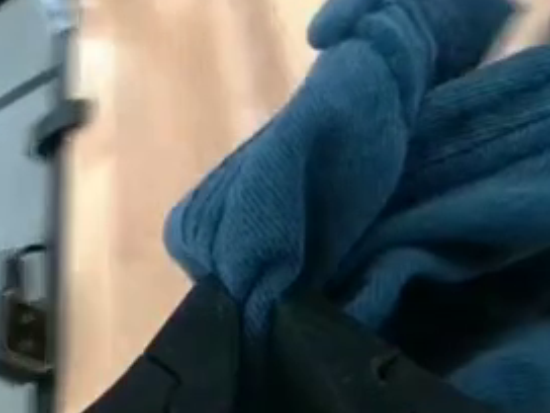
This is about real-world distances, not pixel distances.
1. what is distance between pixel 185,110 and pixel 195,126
0.8 inches.
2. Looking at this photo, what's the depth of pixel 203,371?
2.7 inches.
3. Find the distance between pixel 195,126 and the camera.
17.3 inches.
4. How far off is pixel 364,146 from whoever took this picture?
4.2 inches.
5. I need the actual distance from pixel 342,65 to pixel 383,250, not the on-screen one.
1.2 inches.
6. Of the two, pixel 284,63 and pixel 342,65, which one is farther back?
Pixel 284,63.
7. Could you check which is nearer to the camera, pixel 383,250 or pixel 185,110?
Pixel 383,250.
